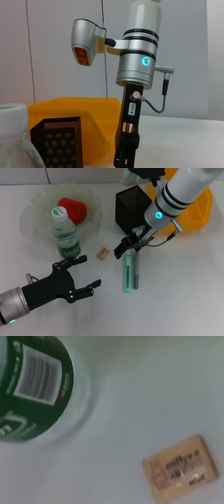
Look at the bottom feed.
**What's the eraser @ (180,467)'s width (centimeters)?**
about 2.2 cm

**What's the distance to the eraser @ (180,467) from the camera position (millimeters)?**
about 221 mm

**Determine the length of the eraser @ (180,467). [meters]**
about 0.032 m

